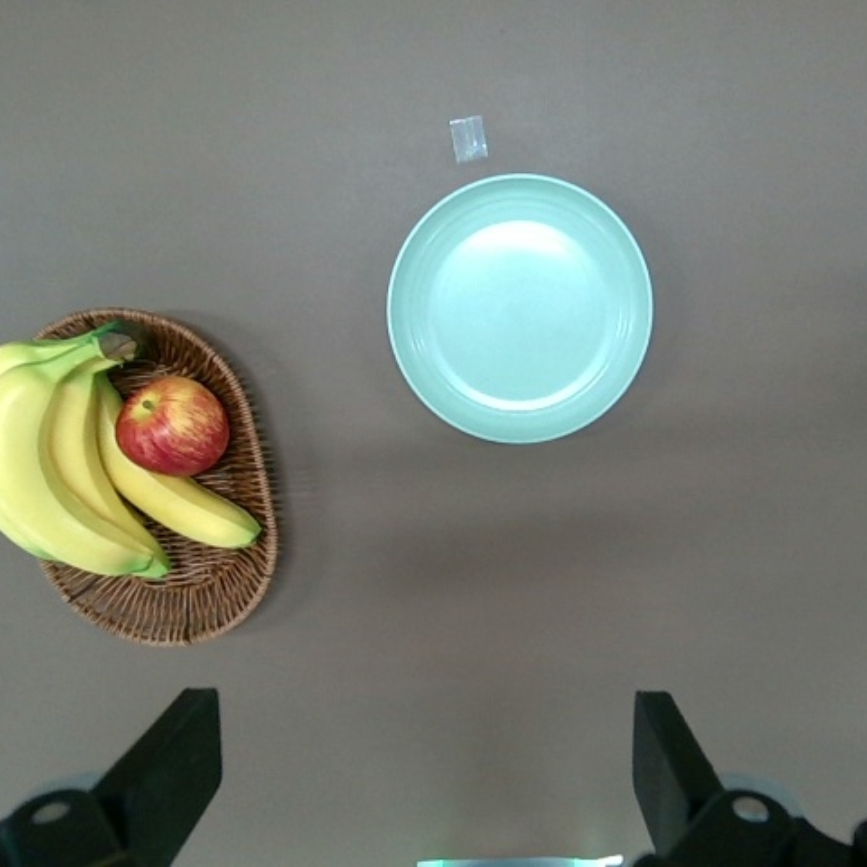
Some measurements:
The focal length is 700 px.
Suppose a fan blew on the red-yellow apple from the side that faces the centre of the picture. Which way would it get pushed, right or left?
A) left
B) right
A
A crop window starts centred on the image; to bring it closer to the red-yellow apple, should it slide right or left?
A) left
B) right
A
